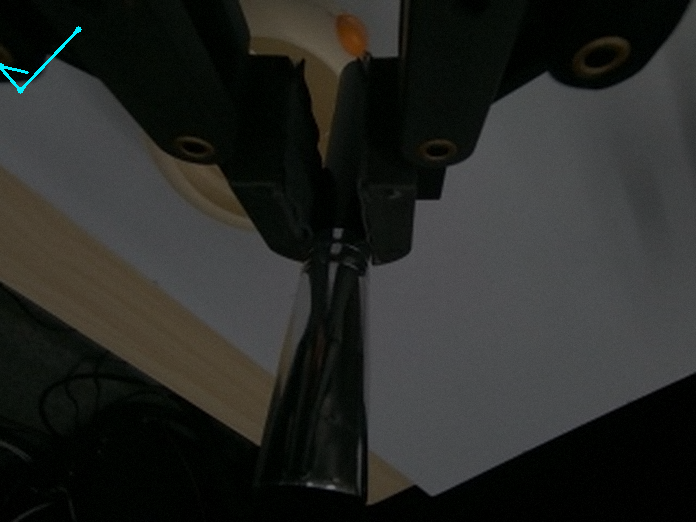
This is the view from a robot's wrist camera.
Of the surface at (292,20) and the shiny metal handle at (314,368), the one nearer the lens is the shiny metal handle at (314,368).
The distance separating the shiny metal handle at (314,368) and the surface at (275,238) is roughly 2.9 centimetres.
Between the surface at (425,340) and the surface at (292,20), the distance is 28.4 centimetres.
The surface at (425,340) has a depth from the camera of 39.7 centimetres.
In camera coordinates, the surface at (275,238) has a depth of 9.5 centimetres.
